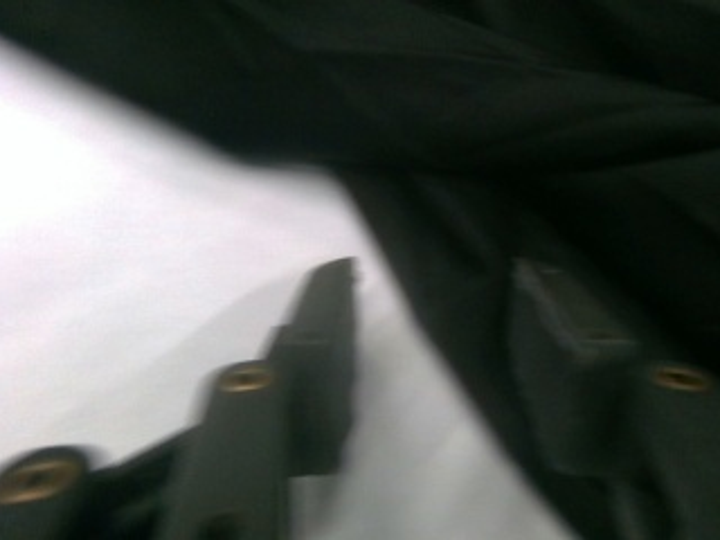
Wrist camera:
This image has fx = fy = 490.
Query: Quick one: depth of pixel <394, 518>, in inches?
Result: 3.4
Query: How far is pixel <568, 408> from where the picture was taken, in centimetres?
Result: 7.1
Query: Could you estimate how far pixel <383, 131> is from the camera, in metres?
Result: 0.148
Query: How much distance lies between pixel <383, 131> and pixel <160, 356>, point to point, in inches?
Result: 3.5
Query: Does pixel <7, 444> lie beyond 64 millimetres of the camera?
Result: Yes.
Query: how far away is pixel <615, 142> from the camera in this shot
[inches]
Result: 5.3
